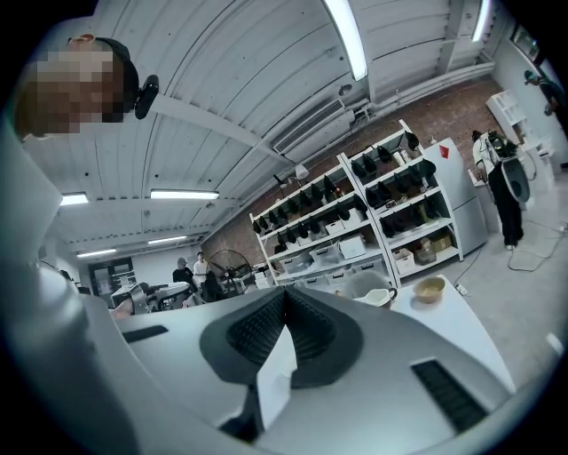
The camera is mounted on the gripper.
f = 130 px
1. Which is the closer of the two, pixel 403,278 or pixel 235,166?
pixel 403,278
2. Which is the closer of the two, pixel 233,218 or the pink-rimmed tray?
I don't see a pink-rimmed tray.
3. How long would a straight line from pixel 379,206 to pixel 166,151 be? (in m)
3.58 meters
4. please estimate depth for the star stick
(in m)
I can't tell, because I don't see any star stick.
